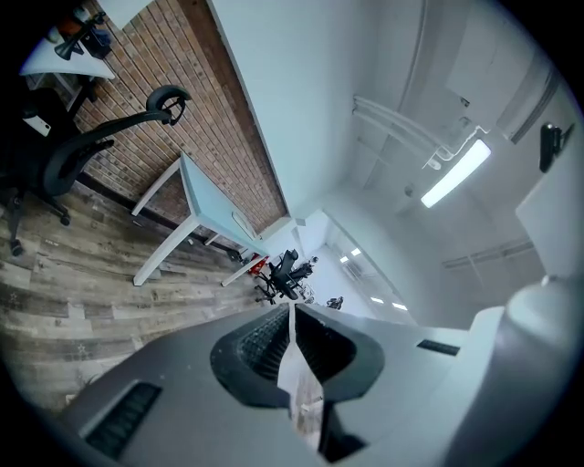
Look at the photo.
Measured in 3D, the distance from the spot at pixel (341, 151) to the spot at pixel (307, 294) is 5.16 metres.
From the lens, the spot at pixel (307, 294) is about 5.44 metres away.
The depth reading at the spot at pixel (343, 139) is 1.86 metres.
